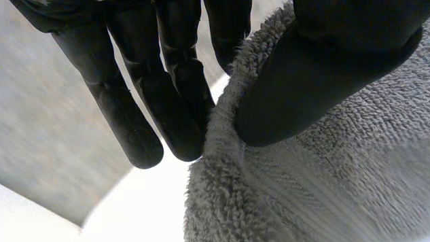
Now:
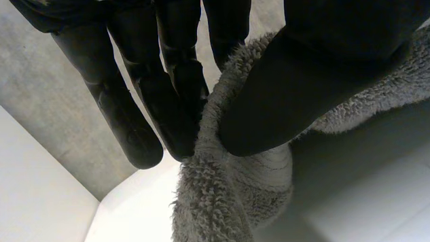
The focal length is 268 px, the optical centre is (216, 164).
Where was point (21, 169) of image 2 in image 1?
[5, 222]
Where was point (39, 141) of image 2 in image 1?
[8, 187]
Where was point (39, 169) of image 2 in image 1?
[20, 215]
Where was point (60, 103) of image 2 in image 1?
[21, 149]
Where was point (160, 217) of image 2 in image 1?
out of view
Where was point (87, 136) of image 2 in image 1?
[54, 172]
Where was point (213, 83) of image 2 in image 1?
hidden
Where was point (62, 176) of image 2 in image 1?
[40, 214]
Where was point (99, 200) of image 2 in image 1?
[78, 225]
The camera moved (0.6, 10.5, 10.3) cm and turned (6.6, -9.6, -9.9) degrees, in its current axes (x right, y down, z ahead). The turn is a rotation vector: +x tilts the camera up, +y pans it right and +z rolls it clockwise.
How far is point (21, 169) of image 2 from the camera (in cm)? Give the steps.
In image 1: (5, 222)
Lens distortion: small
Without the rotation = (5, 222) rotated by (-6.6, 9.6, 9.9) degrees = (58, 216)
Disparity in y = 216 - 169 = 47 px
Pixels from centre = 216 - 164 = 52 px
Depth = (focal length * move down - pixels from centre * move ahead) / disparity = (268 * 10.5 - 52 * 10.3) / 47 = (2814 - 535.6) / 47 = 2278.4 / 47 = 48.5 cm
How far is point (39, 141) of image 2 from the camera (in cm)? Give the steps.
In image 1: (8, 187)
Lens distortion: small
Without the rotation = (8, 187) rotated by (-6.6, 9.6, 9.9) degrees = (67, 185)
Disparity in y = 185 - 141 = 44 px
Pixels from centre = 185 - 164 = 21 px
Depth = (focal length * move down - pixels from centre * move ahead) / disparity = (268 * 10.5 - 21 * 10.3) / 44 = (2814 - 216.3) / 44 = 2597.7 / 44 = 59.0 cm
